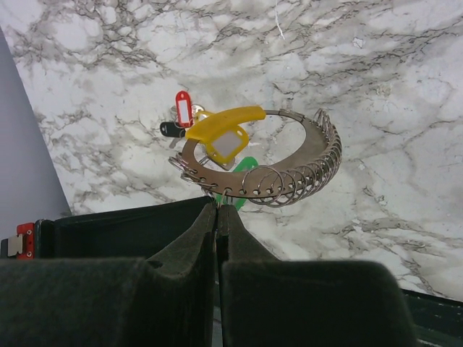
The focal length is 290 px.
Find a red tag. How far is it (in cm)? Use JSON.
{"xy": [182, 99], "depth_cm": 37.7}
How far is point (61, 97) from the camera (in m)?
0.51
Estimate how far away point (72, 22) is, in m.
0.43
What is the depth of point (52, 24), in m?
0.45
